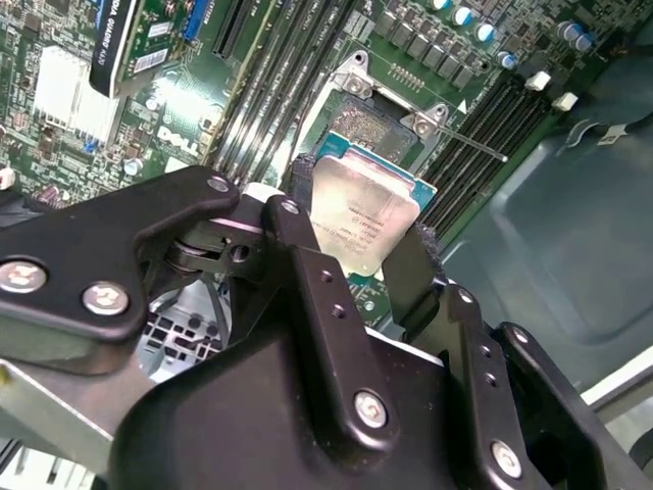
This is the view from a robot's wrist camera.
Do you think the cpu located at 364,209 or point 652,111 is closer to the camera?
cpu located at 364,209
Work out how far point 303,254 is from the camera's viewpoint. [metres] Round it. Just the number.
0.09
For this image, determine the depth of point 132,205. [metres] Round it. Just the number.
0.08
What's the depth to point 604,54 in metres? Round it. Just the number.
0.22
